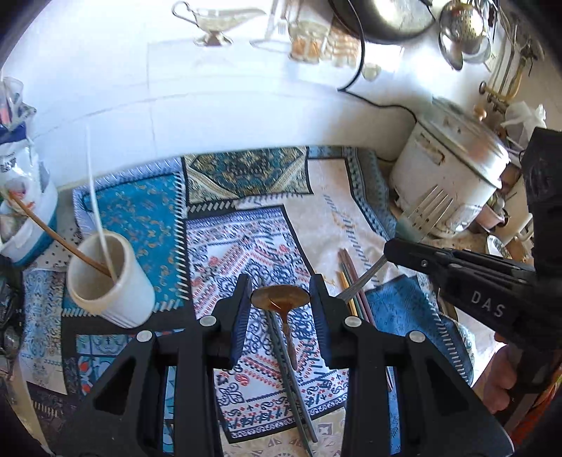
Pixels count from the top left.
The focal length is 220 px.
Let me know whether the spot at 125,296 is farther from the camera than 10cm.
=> Yes.
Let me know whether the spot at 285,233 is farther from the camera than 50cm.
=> No.
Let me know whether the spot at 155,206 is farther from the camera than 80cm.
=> No.
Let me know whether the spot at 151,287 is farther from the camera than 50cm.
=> No.
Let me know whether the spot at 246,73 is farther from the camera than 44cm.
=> No.
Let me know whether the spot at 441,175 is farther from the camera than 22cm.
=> Yes.
